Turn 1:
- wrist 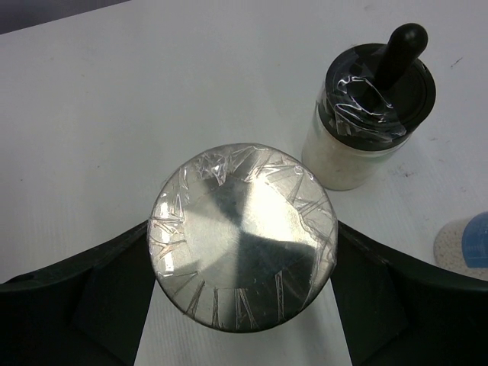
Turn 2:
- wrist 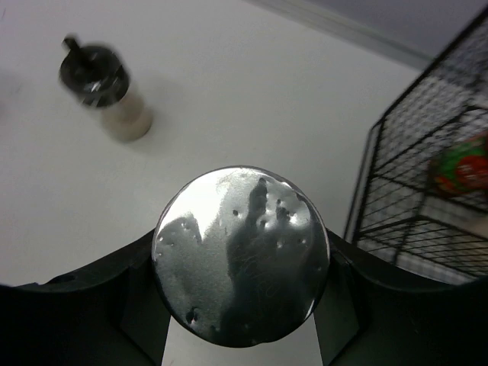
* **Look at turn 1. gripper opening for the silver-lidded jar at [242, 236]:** 6.6 centimetres
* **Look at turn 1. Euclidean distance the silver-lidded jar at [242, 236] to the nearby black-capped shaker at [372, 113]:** 10.5 centimetres
